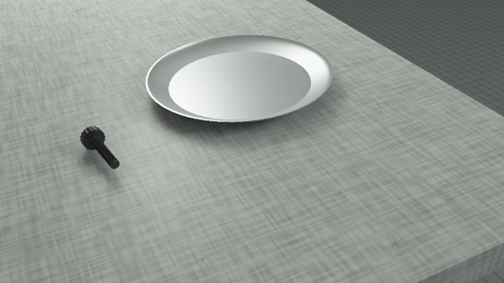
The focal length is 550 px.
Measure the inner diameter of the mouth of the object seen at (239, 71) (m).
0.178
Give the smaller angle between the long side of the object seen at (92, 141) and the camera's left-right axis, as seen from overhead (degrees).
55
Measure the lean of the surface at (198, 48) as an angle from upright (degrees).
60
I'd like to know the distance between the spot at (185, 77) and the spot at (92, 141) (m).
0.138
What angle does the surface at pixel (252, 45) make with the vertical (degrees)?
65
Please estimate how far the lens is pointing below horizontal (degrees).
34
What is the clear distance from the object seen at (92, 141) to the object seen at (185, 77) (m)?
0.057
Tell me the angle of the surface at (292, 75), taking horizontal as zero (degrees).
0
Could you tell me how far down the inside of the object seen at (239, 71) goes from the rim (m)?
0.011
